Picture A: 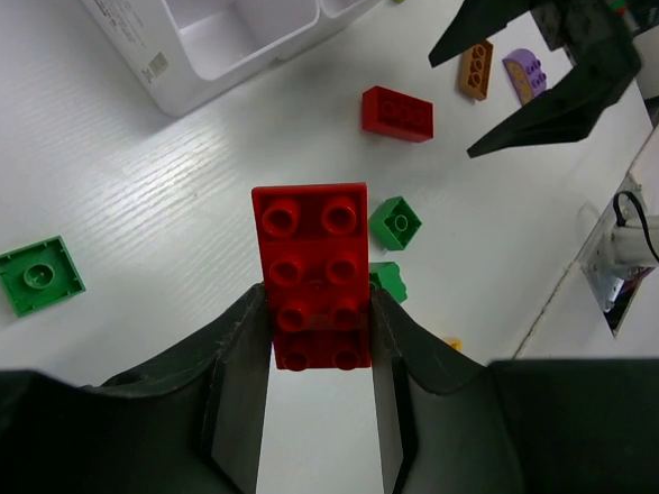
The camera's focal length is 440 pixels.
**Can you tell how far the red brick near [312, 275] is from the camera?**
12.8 centimeters

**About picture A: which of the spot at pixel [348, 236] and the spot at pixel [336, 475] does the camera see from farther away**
the spot at pixel [336, 475]

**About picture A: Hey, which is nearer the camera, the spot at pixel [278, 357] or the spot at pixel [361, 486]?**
the spot at pixel [278, 357]

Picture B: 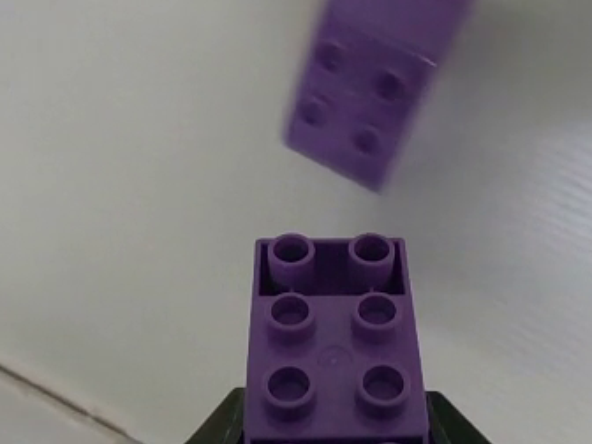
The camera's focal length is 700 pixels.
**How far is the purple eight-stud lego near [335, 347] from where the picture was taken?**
12.4 centimeters

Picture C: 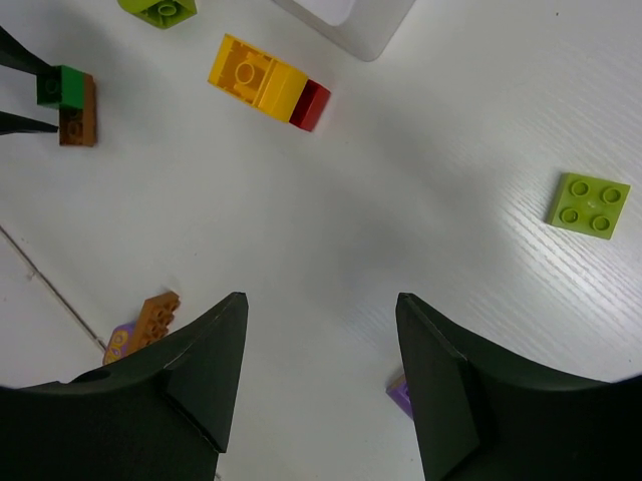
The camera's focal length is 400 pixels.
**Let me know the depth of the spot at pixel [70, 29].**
35.4 centimeters

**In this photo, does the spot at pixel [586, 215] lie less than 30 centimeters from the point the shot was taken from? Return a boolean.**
true

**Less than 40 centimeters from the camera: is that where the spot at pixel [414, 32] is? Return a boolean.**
true

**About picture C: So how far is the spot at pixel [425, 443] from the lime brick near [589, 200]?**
18.3 centimeters

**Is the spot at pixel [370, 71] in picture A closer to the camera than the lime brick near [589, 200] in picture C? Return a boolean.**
false

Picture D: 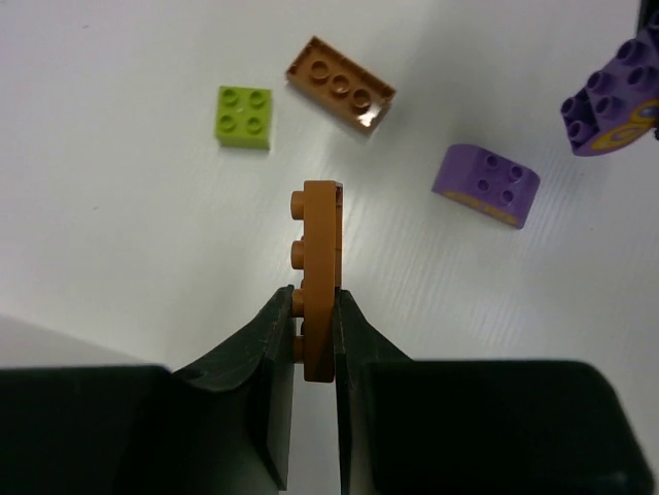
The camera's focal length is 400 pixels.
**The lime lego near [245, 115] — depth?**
24.0 centimeters

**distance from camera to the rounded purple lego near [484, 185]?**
24.1 centimeters

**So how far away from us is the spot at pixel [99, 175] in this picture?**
25.0 centimeters

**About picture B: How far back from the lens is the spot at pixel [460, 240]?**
20.8 centimeters

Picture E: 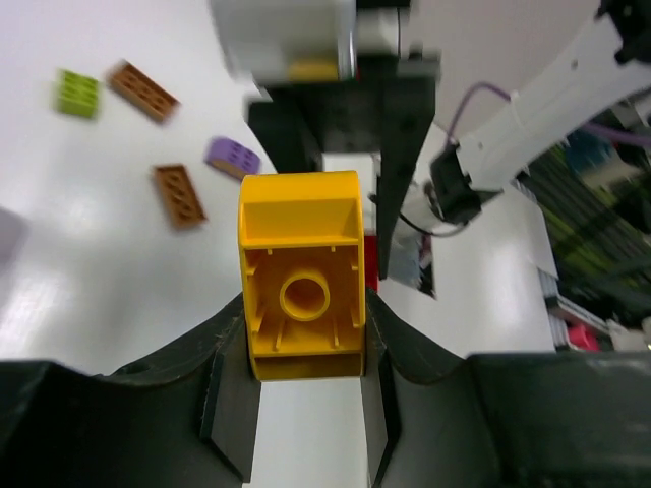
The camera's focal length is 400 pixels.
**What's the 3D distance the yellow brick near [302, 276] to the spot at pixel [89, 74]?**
39.5 centimeters

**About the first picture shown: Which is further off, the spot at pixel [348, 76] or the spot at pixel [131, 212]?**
the spot at pixel [348, 76]

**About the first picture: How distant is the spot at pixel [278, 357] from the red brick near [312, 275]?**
3.2 centimeters

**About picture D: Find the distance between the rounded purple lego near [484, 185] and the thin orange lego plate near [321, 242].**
15.6 centimeters

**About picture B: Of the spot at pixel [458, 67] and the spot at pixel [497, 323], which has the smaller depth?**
the spot at pixel [458, 67]

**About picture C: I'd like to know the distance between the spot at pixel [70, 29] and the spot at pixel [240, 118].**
19.7 centimeters

